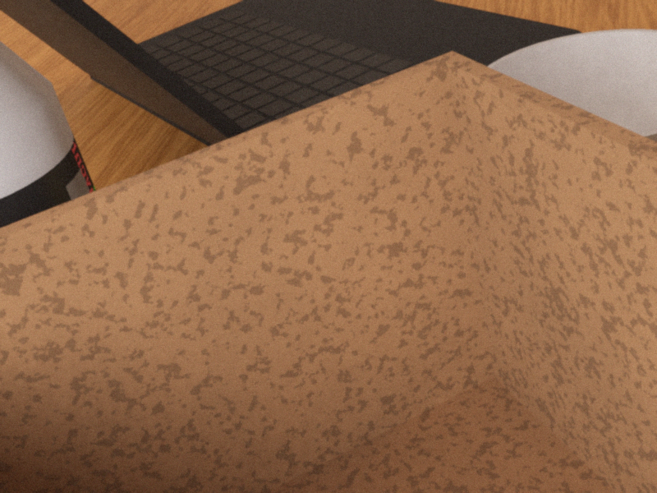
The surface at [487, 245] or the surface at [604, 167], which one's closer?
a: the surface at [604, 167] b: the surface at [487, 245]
a
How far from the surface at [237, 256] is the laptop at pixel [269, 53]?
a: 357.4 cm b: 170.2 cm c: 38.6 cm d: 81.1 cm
c
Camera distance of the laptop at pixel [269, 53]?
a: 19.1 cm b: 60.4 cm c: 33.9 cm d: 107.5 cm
b
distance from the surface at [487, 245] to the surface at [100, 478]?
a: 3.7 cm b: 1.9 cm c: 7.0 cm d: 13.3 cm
d
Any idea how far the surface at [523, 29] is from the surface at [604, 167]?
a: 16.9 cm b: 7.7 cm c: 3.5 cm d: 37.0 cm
d
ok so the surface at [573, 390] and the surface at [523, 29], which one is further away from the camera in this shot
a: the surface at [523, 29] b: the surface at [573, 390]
a
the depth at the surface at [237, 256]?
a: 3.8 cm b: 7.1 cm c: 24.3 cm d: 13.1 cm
c
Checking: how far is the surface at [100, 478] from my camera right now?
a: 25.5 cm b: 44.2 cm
a
